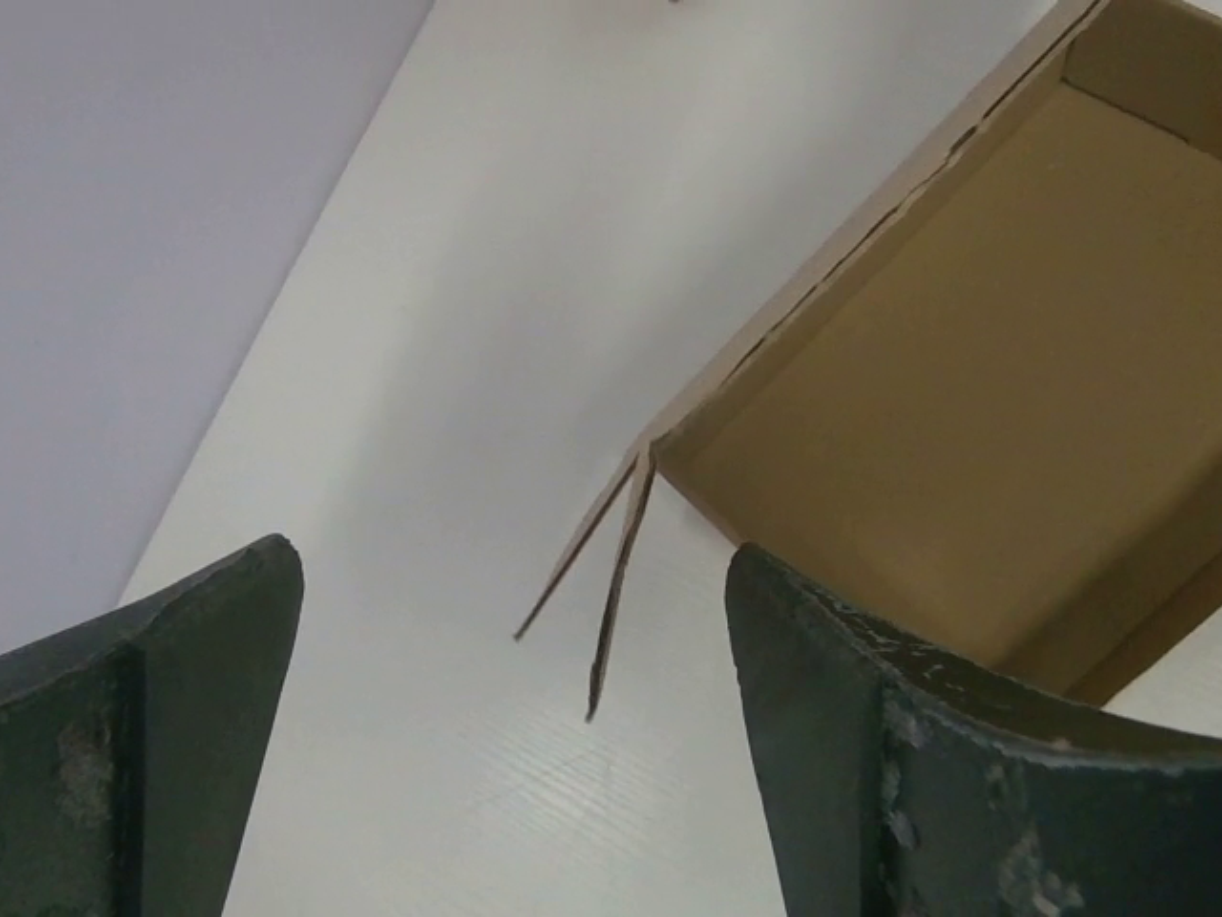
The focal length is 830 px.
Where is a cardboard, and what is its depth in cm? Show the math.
Pixel: (1020, 419)
Endpoints: (822, 249), (1201, 618)
Apparent span = sqrt((1201 - 822)**2 + (618 - 249)**2) = 529 px
Actual span ~ 21.1 cm
Distance = focal length * actual span / apparent span = 830 * 21.1 / 529 = 33.1 cm
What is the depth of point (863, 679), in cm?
8.7
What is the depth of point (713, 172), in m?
0.421
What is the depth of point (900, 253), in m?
0.374
